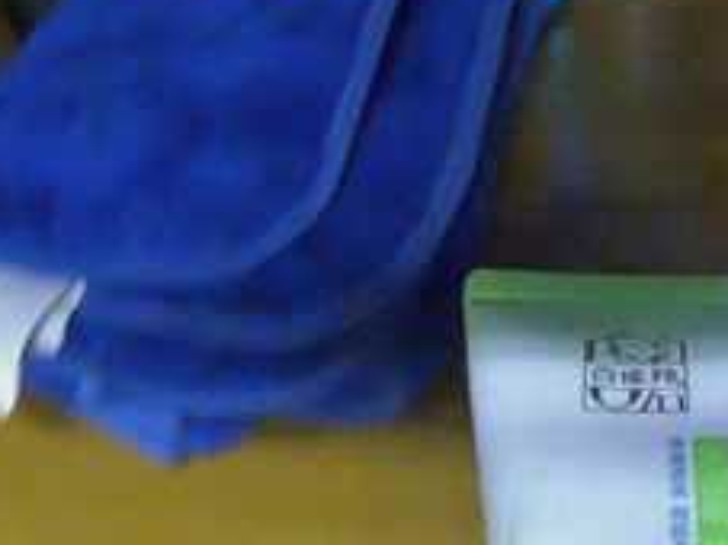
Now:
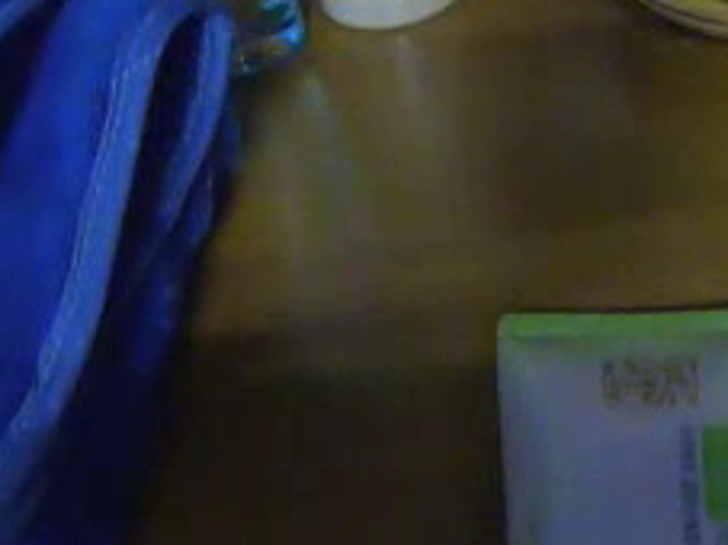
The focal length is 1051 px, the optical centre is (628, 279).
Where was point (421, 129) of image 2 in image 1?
[641, 71]
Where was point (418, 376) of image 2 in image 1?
[660, 238]
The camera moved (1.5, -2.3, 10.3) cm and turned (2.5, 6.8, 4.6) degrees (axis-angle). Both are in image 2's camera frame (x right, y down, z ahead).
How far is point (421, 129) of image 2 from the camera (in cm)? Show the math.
Same point in image 1: (641, 71)
Lens distortion: too large to triangulate
Depth ≈ 27.5 cm
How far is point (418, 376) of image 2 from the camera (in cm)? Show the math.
Same point in image 1: (660, 238)
Lens distortion: too large to triangulate
Depth ≈ 21.5 cm
